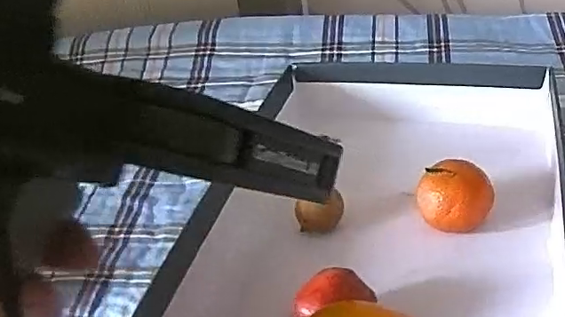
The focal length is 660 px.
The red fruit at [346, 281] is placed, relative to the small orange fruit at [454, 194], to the left in this shot.
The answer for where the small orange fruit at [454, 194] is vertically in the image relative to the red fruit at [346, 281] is up.
